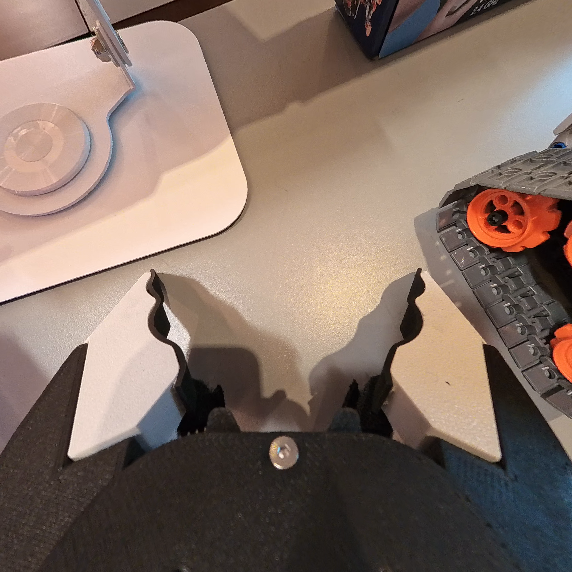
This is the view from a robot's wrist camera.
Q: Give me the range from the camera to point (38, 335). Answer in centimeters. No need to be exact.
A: Depth: 14 cm.
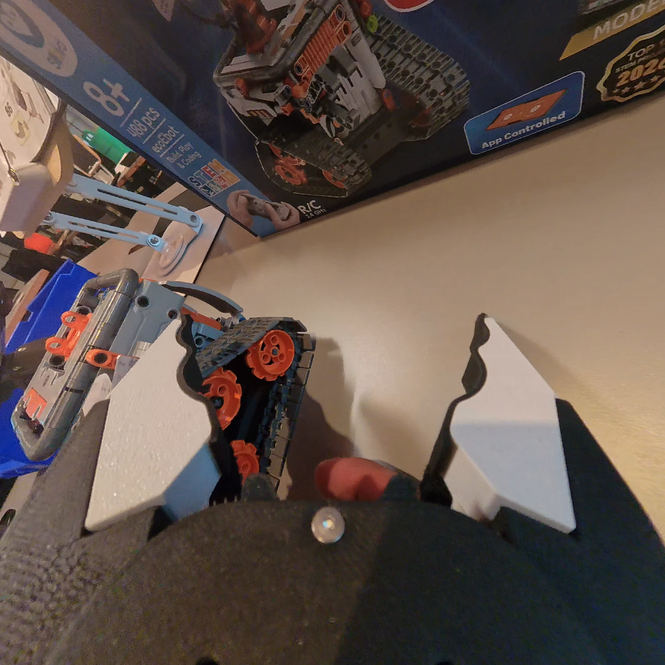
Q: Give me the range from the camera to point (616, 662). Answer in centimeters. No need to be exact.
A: Depth: 4 cm.
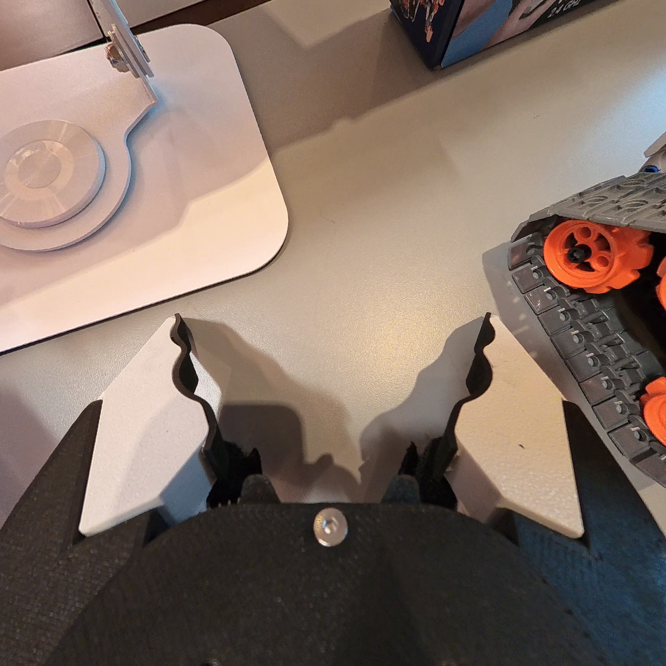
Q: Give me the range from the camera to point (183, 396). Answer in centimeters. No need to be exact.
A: Depth: 8 cm.
